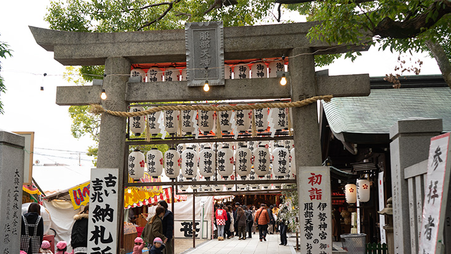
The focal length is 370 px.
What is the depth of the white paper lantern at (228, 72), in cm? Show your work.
Opposite edges: (227, 64), (228, 79)
Real span ≈ 34.0 cm
Apparent span = √((228 - 227)² + (79 - 64)²) = 15 px
Depth = focal length · real span / apparent span = 370 · 34.0 / 15 = 838.7 cm
